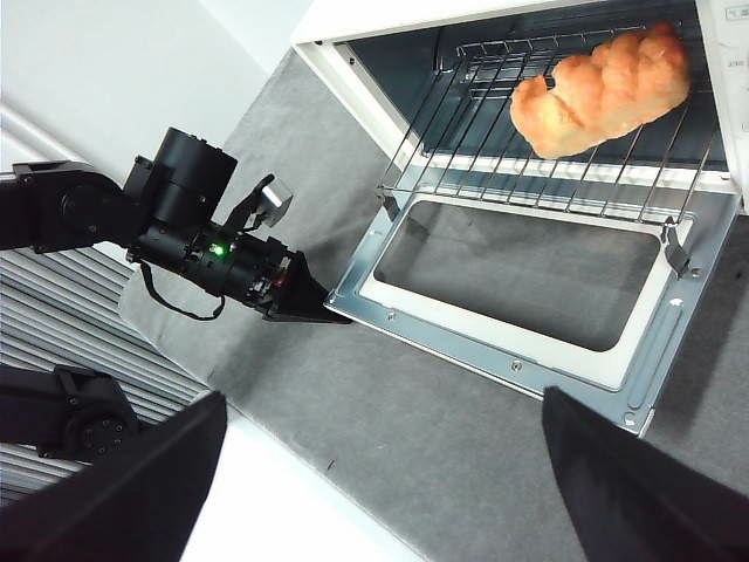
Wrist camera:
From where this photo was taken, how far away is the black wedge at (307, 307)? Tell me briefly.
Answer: 19.5 inches or so.
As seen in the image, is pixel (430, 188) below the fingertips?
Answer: No.
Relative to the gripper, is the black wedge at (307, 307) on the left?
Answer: Yes
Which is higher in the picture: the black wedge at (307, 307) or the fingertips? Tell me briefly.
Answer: The black wedge at (307, 307) is higher in the picture.
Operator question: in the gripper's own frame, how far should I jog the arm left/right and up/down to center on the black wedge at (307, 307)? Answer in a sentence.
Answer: The gripper should go 2.8 inches to the left and 5.2 inches down.
